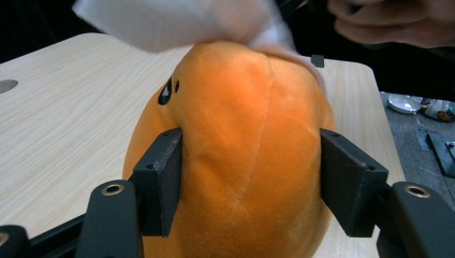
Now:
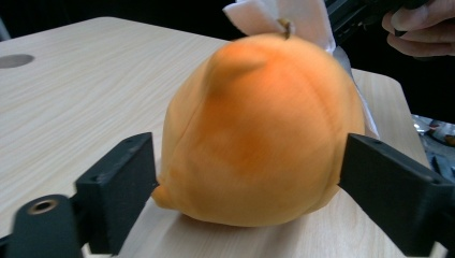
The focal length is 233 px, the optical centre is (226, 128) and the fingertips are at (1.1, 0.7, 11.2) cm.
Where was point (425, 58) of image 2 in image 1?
[378, 47]
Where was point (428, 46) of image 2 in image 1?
[381, 30]
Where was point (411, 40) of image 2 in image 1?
[363, 23]
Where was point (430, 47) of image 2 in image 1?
[383, 31]
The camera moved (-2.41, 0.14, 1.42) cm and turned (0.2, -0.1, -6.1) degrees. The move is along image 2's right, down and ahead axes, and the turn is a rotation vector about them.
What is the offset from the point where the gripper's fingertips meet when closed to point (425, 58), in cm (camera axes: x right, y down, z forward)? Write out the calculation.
Match in image 1: (378, 47)
Lens distortion: small
Corrected for the turn = (378, 47) rotated by (-0.2, 0.1, 6.1) degrees = (386, 64)
Disparity in x = 386 − 425 = -39 px
Pixels from centre = 386 − 226 = 160 px
Depth = (focal length × move right − pixels from centre × move ahead) ÷ disparity = (233 × (-2.41) − 160 × 1.42) ÷ (-39) = (-561.53 − 227.2) ÷ (-39) = -788.73 ÷ (-39) = 20.2 cm
Right of the camera ≈ 17.5 cm
Down from the camera ≈ -6.1 cm
From the fingertips = (right, down, depth) − fingertips = (17.5, -6.1, 20.2) − (1.1, 0.7, 11.2) = (16.4, -6.8, 9.0) cm
Would closing now pinch that exact spot? no
